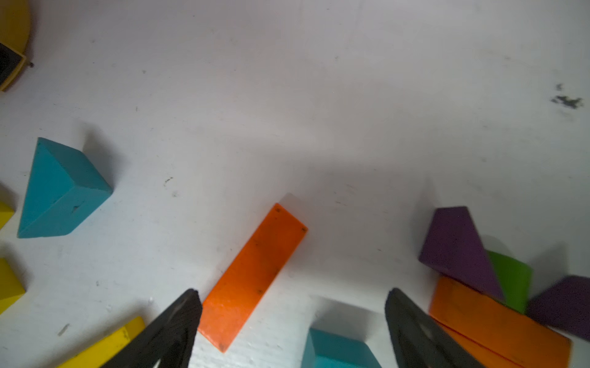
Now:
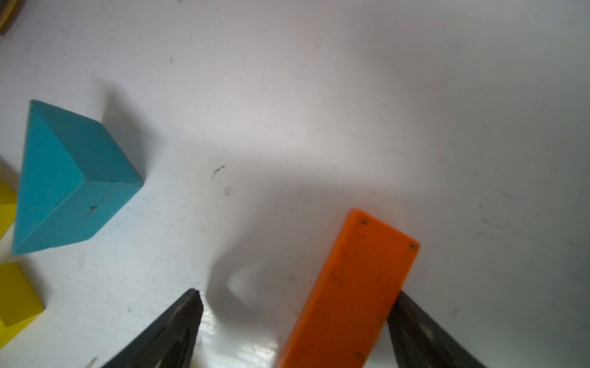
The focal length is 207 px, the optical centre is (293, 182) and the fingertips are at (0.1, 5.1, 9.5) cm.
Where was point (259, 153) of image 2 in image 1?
[196, 168]
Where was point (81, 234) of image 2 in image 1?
[65, 228]
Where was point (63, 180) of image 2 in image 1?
[58, 185]
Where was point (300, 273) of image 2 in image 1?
[225, 244]
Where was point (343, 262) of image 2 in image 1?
[261, 232]
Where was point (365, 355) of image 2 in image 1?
[263, 291]
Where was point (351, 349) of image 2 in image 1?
[255, 286]
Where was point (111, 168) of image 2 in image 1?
[91, 180]
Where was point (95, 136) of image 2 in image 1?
[79, 160]
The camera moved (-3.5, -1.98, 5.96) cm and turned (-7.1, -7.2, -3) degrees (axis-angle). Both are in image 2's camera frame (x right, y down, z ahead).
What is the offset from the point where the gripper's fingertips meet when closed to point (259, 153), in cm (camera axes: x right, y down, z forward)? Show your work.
Same point in image 1: (196, 168)
Lens distortion: small
With the camera's turn undone = (196, 168) rotated by (7.1, 7.2, 3) degrees = (226, 139)
Disparity in x = 226 - 259 = -33 px
Pixels from centre = 226 - 293 = -67 px
Depth = (focal length * move right - pixels from centre * move ahead) / disparity = (207 * (-3.5) - (-67) * 5.96) / (-33) = (-724.5 - (-399.32)) / (-33) = -325.18 / (-33) = 9.9 cm
Right of the camera = (x - centre x) * depth / focal length = (259 - 293) * 9.9 / 207 = -1.6 cm
Down from the camera = (y - centre y) * depth / focal length = (153 - 182) * 9.9 / 207 = -1.4 cm
Offset = (right, down, depth) - fingertips = (-1.6, -1.4, 9.9) - (0.1, 5.1, 9.5) = (-1.7, -6.5, 0.4) cm
Would the fingertips close on that exact spot? no
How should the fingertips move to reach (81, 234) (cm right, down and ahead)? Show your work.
Same point in image 1: (65, 228)
Lens distortion: small
With the camera's turn undone = (65, 228) rotated by (7.1, 7.2, 3) degrees = (117, 188)
Disparity in y = 188 - 234 = -46 px
Pixels from centre = 188 - 182 = 6 px
Depth = (focal length * move down - pixels from centre * move ahead) / disparity = (207 * (-1.98) - 6 * 5.96) / (-46) = (-409.86 - 35.76) / (-46) = -445.62 / (-46) = 9.7 cm
Right of the camera = (x - centre x) * depth / focal length = (81 - 293) * 9.7 / 207 = -9.9 cm
Down from the camera = (y - centre y) * depth / focal length = (234 - 182) * 9.7 / 207 = 2.4 cm
Offset = (right, down, depth) - fingertips = (-9.9, 2.4, 9.7) - (0.1, 5.1, 9.5) = (-10.0, -2.7, 0.2) cm
Would the fingertips close on that exact spot? no
